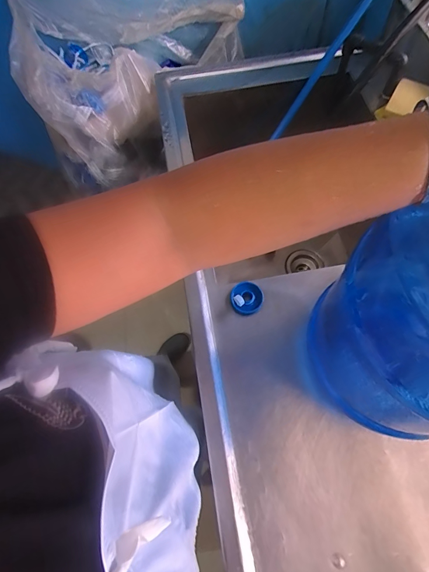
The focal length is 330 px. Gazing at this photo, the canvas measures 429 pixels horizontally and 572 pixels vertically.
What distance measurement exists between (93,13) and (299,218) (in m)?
1.009

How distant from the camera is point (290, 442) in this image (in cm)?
49.0

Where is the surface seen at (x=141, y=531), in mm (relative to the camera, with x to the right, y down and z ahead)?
(-47, 163, 217)

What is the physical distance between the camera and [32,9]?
0.867 metres

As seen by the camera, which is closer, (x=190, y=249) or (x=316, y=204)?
(x=316, y=204)

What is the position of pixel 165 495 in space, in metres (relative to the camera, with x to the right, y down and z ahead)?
(-0.042, 0.182, 0.284)

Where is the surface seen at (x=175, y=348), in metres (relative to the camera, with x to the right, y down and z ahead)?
(-0.163, 0.277, 1.430)

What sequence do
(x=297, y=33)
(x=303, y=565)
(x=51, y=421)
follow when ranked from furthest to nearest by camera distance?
(x=297, y=33) > (x=303, y=565) > (x=51, y=421)

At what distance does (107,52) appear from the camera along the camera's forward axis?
919 millimetres

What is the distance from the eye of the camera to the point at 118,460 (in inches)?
9.93

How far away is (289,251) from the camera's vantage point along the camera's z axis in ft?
3.303

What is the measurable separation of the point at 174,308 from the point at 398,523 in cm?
165.9

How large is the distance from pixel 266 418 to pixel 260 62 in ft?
2.844

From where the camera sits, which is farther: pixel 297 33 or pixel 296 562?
pixel 297 33

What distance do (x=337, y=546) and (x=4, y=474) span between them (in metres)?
0.459

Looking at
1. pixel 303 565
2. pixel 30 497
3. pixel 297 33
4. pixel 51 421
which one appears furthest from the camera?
pixel 297 33

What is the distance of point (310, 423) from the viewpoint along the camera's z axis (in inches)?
19.65

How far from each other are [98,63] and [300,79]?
54.5 centimetres

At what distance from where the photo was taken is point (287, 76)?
829 mm

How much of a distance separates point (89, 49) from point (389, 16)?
2.561ft

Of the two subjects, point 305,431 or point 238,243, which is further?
point 305,431

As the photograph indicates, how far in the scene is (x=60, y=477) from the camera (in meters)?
0.203

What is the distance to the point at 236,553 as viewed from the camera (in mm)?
436
